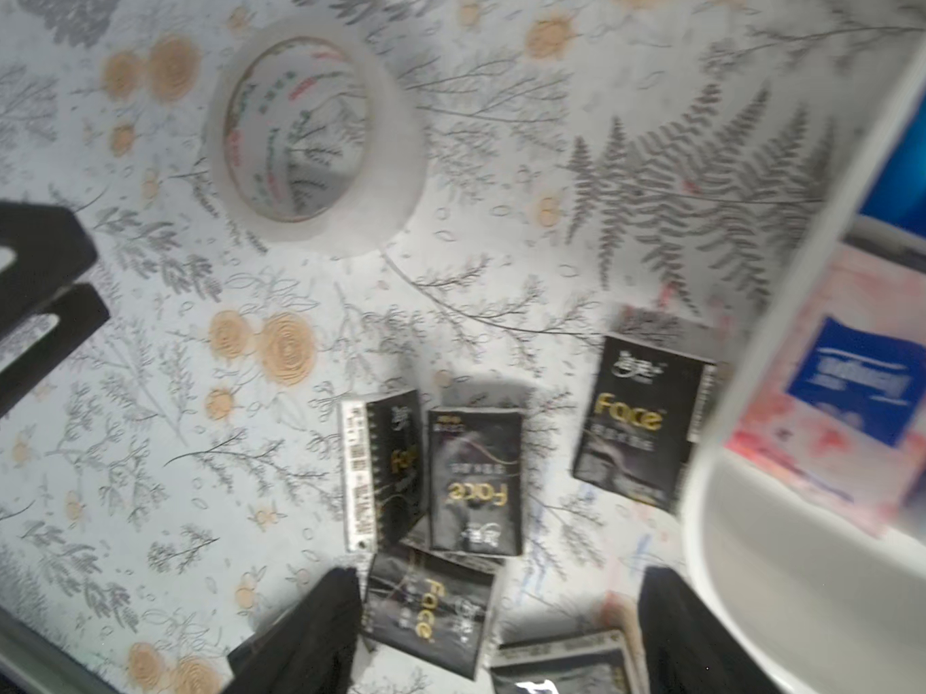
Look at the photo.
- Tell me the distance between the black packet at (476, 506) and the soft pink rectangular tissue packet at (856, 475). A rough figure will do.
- 14 centimeters
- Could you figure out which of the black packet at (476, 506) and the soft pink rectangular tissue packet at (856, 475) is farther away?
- The black packet
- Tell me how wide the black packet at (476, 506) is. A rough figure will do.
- 4 centimeters
